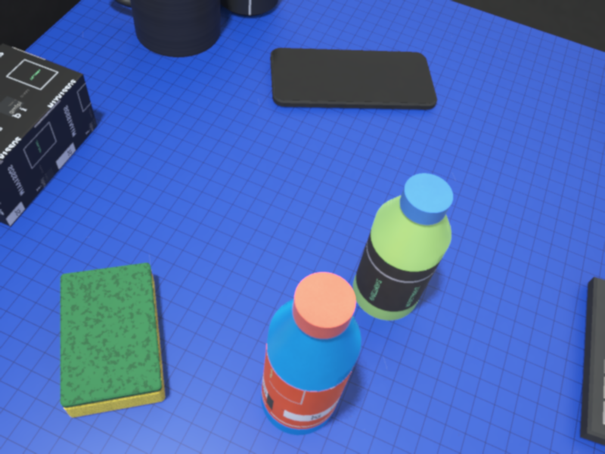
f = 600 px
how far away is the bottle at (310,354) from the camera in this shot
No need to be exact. 30 cm
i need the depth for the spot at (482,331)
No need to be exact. 46 cm
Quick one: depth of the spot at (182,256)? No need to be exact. 47 cm
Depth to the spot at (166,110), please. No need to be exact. 55 cm
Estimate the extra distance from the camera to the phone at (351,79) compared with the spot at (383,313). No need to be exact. 14 cm
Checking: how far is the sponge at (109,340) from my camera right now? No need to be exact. 40 cm
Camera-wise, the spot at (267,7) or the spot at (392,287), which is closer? the spot at (392,287)
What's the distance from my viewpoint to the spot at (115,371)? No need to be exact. 38 cm
